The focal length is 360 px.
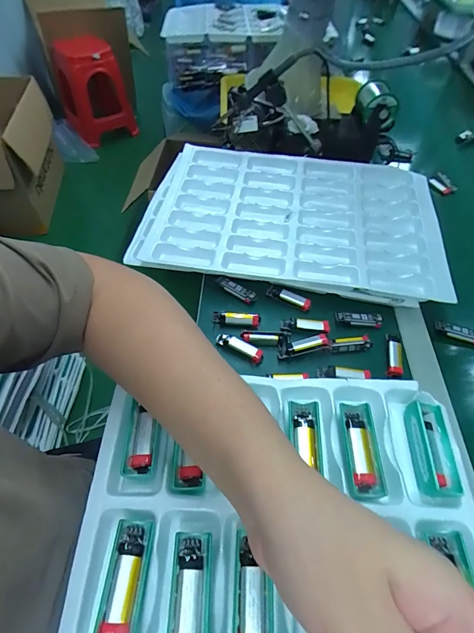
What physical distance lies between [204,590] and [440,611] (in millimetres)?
170

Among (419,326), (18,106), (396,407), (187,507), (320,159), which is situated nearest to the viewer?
(187,507)

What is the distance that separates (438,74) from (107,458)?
184.1cm

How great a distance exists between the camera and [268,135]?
729 mm

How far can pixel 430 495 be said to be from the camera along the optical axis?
30.6 cm

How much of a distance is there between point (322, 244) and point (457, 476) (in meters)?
0.38

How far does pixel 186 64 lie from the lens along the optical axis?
1.05 metres

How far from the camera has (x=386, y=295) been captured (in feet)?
1.75

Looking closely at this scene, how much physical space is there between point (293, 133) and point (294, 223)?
0.844 feet

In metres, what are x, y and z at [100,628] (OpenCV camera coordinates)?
(-0.093, 0.210, 0.242)

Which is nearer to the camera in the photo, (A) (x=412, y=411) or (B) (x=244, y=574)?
(B) (x=244, y=574)

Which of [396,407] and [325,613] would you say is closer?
[325,613]

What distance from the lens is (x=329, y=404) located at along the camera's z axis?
34.1 centimetres

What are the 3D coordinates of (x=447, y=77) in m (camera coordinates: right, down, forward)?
(0.854, -0.966, 1.452)

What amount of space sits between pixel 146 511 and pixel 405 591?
198 millimetres

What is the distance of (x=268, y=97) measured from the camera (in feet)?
2.13

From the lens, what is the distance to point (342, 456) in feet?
1.02

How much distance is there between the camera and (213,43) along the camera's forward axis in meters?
0.98

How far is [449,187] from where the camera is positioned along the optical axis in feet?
2.49

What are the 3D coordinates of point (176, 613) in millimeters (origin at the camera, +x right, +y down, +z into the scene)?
(-42, 205, 248)

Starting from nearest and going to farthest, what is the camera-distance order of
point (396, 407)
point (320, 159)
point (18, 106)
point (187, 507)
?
point (187, 507)
point (396, 407)
point (320, 159)
point (18, 106)

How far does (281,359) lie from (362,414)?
6.57 inches

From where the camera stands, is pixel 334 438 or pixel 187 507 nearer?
pixel 187 507
